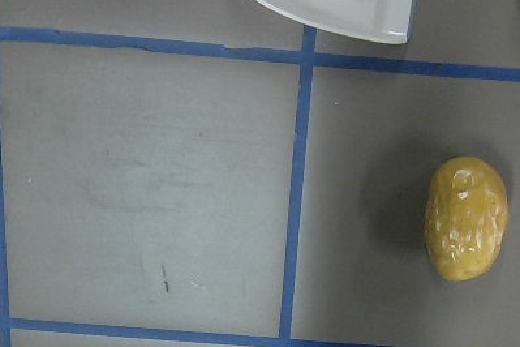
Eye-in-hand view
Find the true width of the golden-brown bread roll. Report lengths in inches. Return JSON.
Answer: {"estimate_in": 2.4}
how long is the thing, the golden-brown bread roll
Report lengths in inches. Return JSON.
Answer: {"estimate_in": 3.6}
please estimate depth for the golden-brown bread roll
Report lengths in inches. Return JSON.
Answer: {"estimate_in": 17.0}
